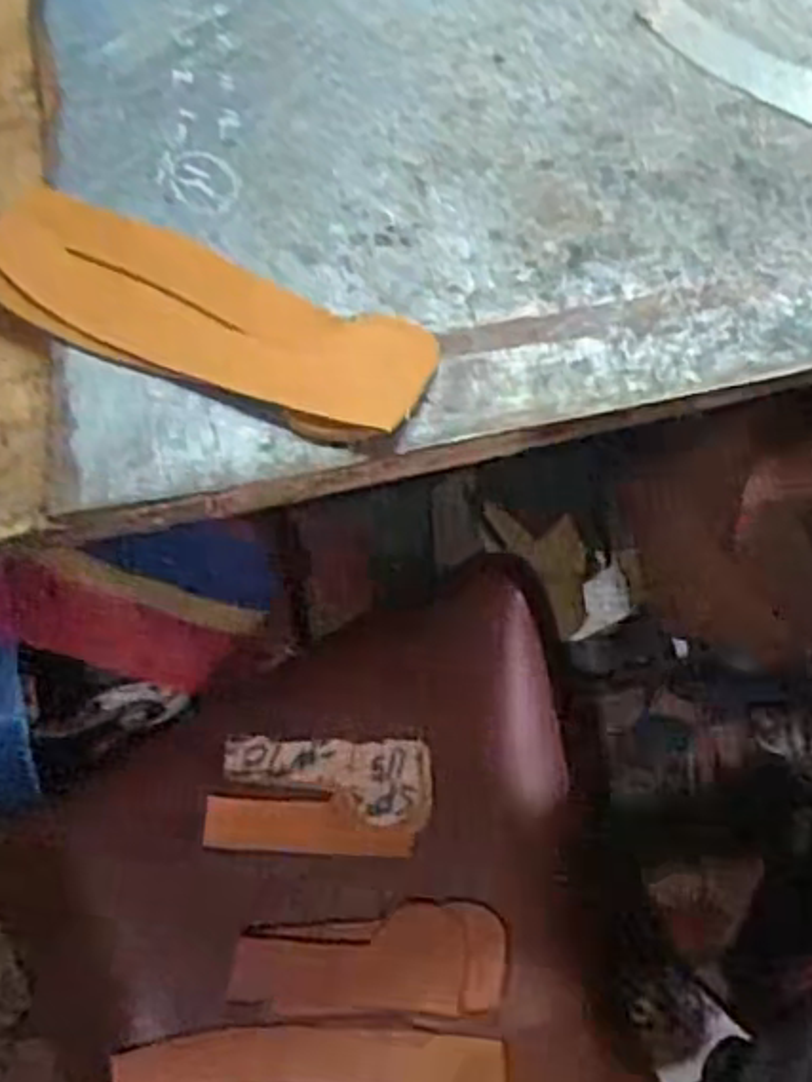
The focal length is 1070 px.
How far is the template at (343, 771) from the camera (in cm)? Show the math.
Opposite edges: (223, 778), (432, 782)
True size ≈ 12.9 cm
Size in the image = √((432 − 223)² + (782 − 778)²) = 209 px
Distance from the camera = focal length × true size ÷ size in the image = 1070 × 12.9 ÷ 209 = 66.0 cm
